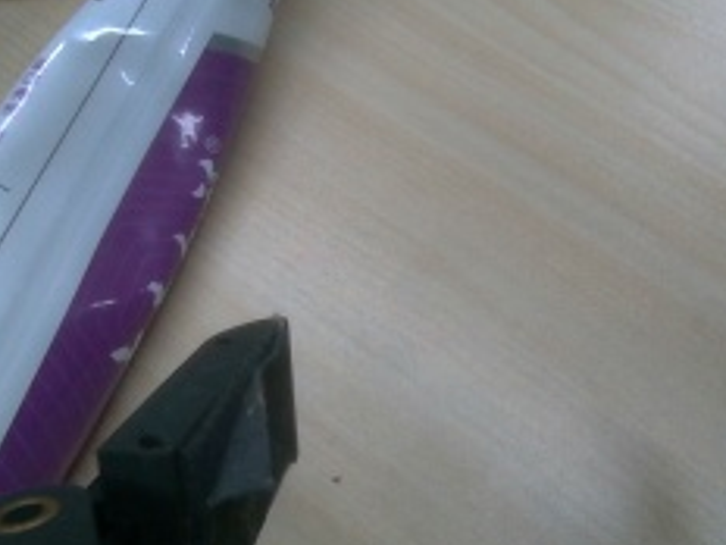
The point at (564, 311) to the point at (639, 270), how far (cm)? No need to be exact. 2 cm.
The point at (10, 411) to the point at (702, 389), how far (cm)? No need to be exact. 12 cm.
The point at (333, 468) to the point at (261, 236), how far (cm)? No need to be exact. 5 cm.
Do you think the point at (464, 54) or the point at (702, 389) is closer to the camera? The point at (702, 389).
